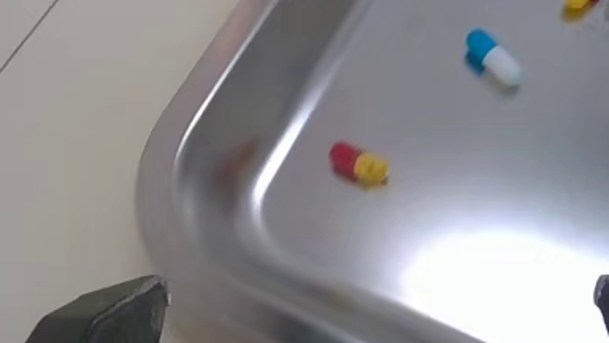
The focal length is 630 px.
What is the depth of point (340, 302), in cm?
16.4
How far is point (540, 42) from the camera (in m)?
0.192
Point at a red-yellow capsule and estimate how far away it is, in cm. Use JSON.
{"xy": [354, 164], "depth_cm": 17.7}
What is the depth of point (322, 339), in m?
0.141
